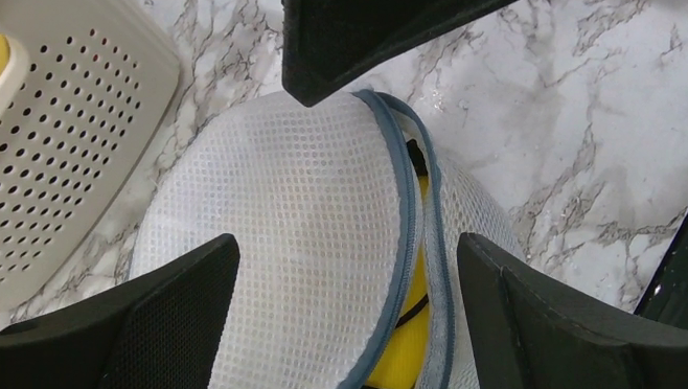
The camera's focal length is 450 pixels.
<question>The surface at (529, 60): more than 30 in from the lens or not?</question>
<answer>no</answer>
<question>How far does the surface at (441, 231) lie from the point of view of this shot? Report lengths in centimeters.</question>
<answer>16.1 cm</answer>
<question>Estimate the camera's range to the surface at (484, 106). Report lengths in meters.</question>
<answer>0.312 m</answer>
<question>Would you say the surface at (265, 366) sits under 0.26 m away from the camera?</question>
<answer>yes</answer>
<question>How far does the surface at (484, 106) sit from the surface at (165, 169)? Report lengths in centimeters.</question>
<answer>23.4 cm</answer>
